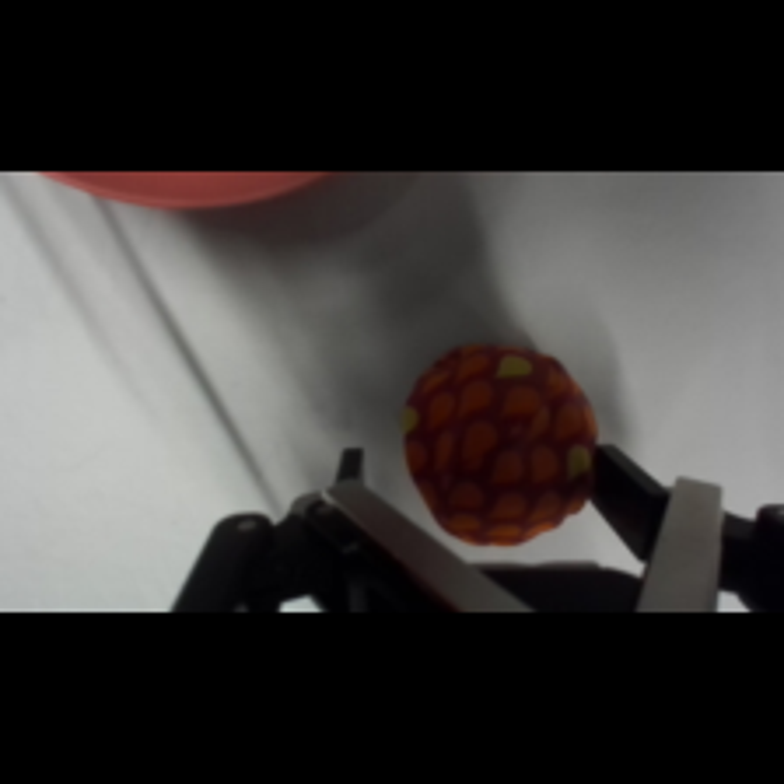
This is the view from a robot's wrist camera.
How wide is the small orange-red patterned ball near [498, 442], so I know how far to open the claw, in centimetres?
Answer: Probably around 6.1cm.
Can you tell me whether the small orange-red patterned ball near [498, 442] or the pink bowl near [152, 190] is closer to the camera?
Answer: Pretty sure it's the pink bowl.
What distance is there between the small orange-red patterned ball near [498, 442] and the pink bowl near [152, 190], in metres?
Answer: Just about 0.122m.
